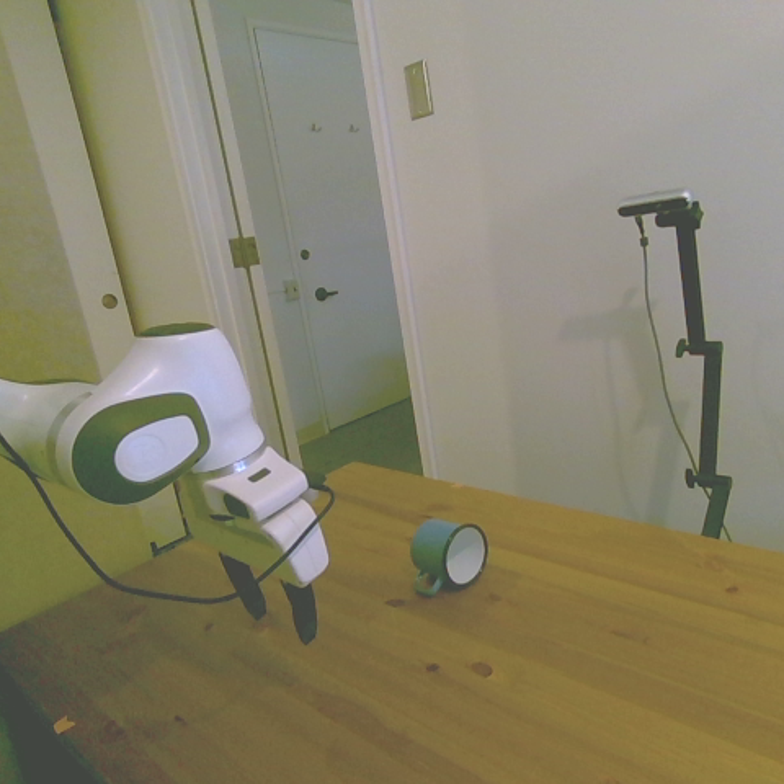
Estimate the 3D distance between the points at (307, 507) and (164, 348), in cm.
19.3
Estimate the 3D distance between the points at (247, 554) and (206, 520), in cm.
6.7
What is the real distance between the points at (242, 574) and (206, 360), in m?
0.270
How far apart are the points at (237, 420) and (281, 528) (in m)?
0.108
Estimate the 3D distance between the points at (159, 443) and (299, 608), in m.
0.237
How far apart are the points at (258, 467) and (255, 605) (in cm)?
20.8
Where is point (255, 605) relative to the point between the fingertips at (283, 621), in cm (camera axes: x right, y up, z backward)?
-3.6, 1.2, -1.7
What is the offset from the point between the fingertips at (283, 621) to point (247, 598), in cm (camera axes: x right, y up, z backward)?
-4.2, 2.3, -0.8
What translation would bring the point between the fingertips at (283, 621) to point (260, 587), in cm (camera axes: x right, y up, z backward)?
-3.1, 3.2, -2.0
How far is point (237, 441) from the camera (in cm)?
60.8
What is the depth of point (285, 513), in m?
0.601
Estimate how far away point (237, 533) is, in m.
0.656
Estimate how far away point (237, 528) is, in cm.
65.6
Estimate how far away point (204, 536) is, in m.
0.710
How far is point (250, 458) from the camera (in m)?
0.617
